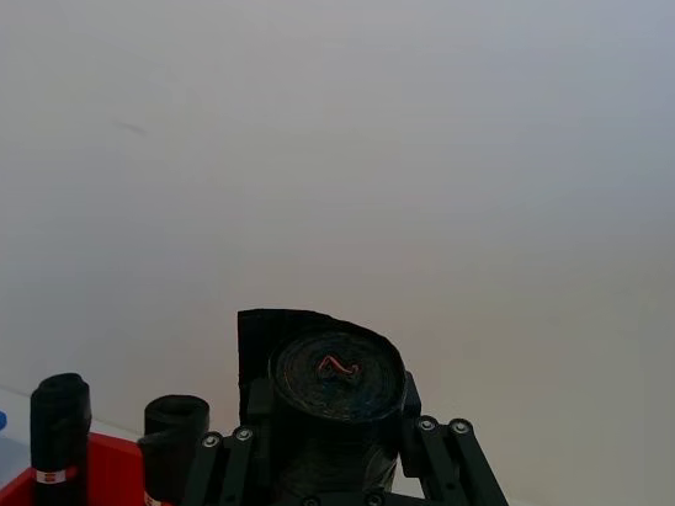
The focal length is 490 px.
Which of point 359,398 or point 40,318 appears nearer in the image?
point 359,398

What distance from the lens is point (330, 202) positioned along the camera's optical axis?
450 millimetres

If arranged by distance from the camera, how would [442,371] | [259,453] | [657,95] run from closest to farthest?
[259,453] < [657,95] < [442,371]

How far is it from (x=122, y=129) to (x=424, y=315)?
352 mm

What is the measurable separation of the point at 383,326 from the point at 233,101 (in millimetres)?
256

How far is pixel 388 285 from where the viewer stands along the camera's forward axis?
453 mm

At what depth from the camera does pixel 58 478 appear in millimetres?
365

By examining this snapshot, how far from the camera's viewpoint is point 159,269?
50.5 cm

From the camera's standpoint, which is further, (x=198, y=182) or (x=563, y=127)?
(x=198, y=182)

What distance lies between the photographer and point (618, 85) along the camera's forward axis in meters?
0.378

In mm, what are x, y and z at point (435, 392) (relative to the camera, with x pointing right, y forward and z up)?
(92, 464, -131)

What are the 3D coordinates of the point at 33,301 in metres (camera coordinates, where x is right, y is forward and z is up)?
(-0.354, 0.551, -0.056)

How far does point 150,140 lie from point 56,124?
0.114m

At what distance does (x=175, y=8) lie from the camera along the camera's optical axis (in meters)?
0.446

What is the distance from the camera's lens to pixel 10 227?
1.759 ft

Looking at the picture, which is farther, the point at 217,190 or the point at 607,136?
the point at 217,190

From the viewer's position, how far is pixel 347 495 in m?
0.110

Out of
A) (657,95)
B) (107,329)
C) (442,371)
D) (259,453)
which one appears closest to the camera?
(259,453)

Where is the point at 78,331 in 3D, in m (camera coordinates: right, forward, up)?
(-0.298, 0.546, -0.091)

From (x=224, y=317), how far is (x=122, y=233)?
14.2 cm

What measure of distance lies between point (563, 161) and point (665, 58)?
0.101 metres

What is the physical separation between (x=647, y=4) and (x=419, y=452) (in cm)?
39.0

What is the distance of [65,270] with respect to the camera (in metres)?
0.532
